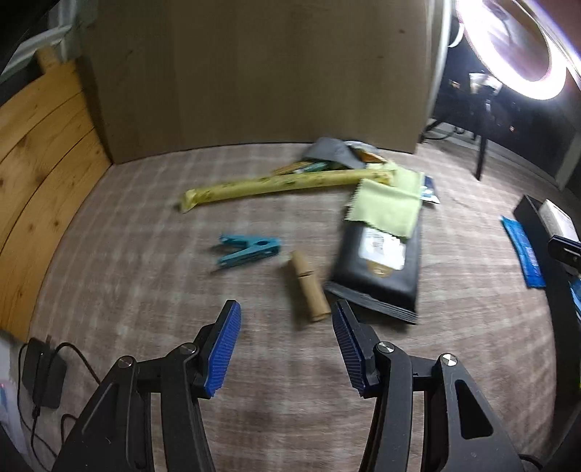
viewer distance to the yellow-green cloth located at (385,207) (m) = 0.209
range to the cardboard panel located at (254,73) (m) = 0.237
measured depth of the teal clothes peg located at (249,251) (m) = 0.183
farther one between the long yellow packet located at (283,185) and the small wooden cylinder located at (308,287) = long yellow packet
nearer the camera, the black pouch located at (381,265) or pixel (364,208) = black pouch located at (381,265)
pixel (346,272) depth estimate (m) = 0.170
